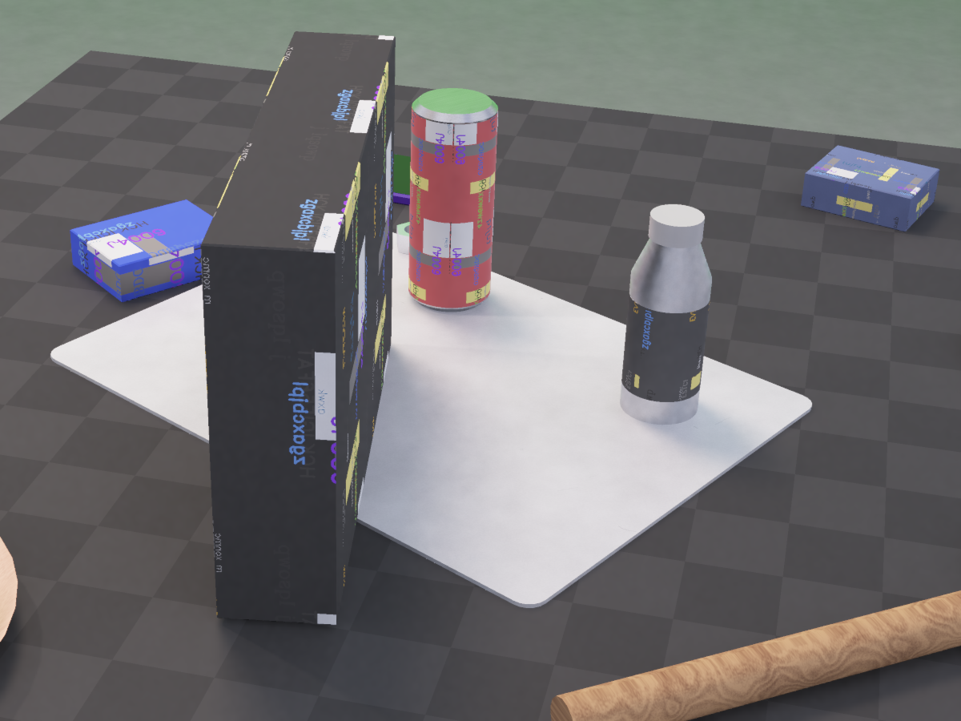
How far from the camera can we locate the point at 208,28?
3.733 metres

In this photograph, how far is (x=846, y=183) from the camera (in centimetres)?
126.9

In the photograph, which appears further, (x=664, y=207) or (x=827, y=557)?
(x=664, y=207)

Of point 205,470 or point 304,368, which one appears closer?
point 304,368

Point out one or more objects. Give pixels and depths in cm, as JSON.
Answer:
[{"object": "can", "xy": [452, 199], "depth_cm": 107.9}]

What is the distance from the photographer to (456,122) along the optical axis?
1055 millimetres

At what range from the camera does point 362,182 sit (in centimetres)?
84.1

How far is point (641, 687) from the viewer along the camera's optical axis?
2.515ft

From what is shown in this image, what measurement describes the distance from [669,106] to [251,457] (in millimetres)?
2726

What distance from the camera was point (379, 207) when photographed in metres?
0.941

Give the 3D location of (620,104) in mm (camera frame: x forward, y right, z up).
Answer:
(3423, 272, 499)

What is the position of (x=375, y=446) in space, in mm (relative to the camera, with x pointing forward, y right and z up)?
(976, -59, -48)

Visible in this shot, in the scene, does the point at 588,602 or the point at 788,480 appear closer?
the point at 588,602

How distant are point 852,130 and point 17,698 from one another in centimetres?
278.2

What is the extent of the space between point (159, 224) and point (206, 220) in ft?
0.101

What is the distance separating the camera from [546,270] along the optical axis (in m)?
1.185

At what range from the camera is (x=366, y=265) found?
886 mm

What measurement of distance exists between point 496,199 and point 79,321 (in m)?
0.336
